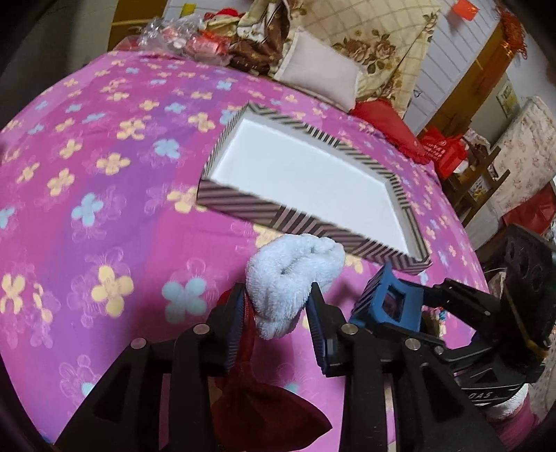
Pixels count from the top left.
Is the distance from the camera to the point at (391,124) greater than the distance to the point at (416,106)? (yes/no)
no

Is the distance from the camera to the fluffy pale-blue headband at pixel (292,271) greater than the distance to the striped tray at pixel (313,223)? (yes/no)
no

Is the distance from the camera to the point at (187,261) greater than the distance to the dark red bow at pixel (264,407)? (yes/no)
yes

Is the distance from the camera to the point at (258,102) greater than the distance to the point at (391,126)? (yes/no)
no

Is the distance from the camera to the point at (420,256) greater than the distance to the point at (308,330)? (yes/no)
yes

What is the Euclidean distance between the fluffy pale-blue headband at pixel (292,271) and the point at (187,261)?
About 9.8 centimeters, straight-line.

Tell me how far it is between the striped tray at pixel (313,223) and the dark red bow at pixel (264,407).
approx 16.4 centimeters

